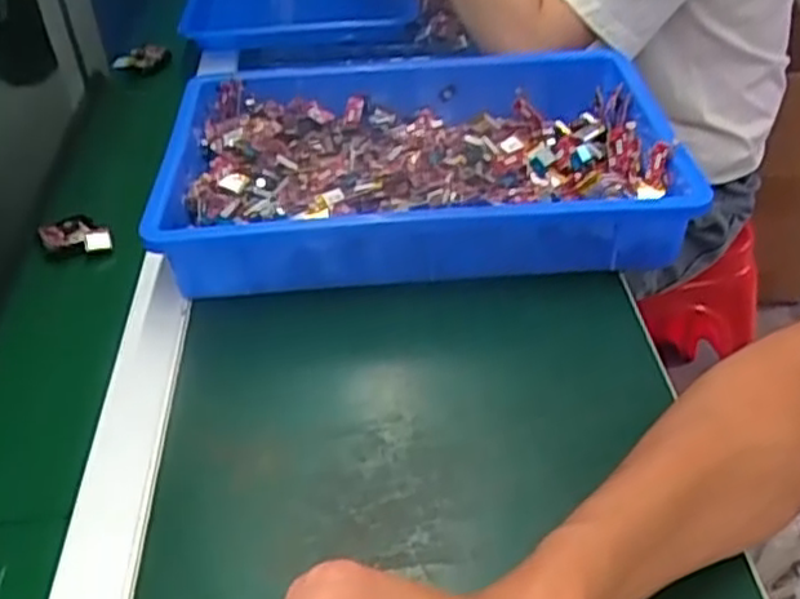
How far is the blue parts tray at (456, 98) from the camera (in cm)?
66.1
